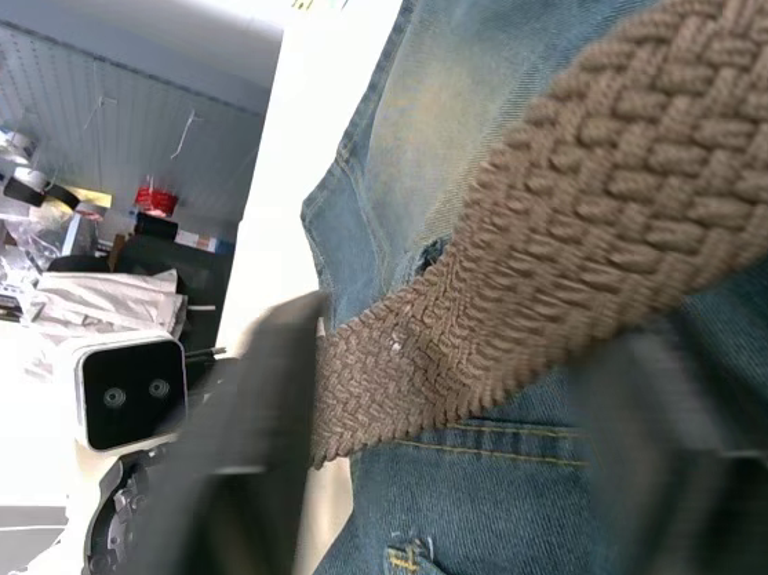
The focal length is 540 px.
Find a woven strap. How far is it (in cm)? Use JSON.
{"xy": [687, 149], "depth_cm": 6.3}
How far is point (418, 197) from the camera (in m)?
0.281
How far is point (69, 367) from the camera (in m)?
0.214
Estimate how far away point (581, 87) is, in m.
0.066
